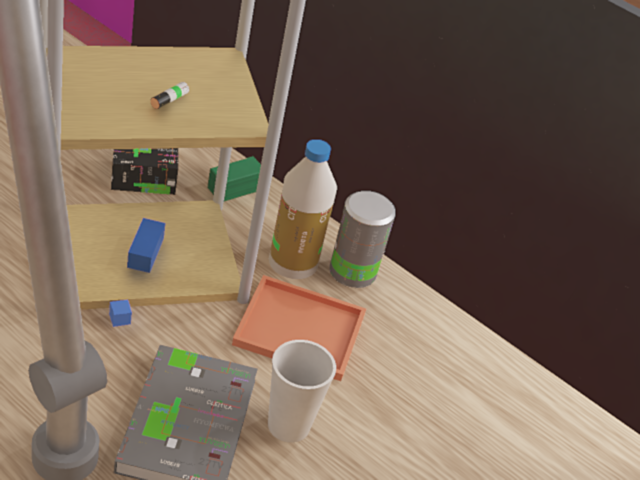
- Give me the range from the camera to the cup seen at (294, 399). In meters, please.
- Relative to the camera, the cup seen at (294, 399) sits at a depth of 1.17 meters.
- Is the distance from the camera to the spot at pixel (619, 387) smaller than the distance from the camera to the block seen at (146, 245)?
- No
- In terms of distance from the camera, does the spot at pixel (566, 233) exceed the bottle seen at (303, 214)?
- Yes
